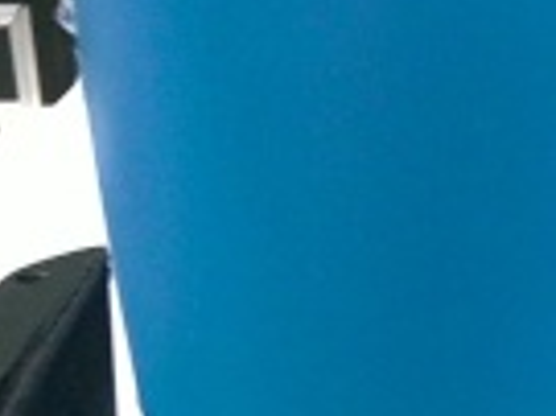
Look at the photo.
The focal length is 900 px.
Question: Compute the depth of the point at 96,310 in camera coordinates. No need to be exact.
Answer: about 0.11 meters

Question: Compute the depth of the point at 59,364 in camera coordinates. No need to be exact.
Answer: about 0.09 meters

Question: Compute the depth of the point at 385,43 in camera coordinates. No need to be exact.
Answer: about 0.05 meters

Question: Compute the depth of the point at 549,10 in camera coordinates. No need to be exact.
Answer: about 0.05 meters

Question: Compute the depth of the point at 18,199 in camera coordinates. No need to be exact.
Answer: about 0.41 meters

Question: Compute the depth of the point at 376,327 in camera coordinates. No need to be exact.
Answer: about 0.06 meters

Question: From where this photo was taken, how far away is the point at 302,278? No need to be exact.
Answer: about 0.06 meters

